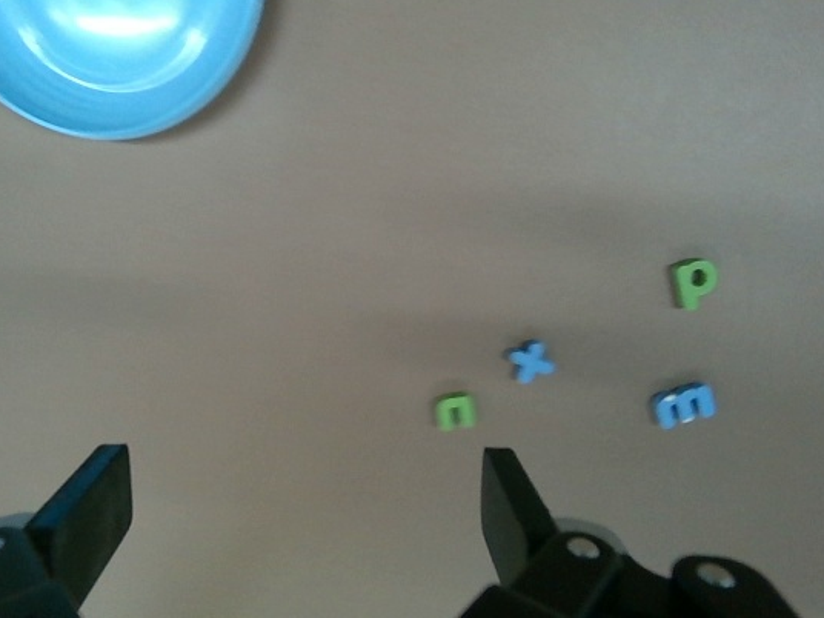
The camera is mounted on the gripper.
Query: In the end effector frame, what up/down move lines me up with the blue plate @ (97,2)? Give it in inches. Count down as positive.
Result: -7.9
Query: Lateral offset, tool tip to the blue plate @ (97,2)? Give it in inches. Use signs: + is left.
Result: 5.5
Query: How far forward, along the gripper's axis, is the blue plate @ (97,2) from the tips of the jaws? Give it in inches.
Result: 8.6
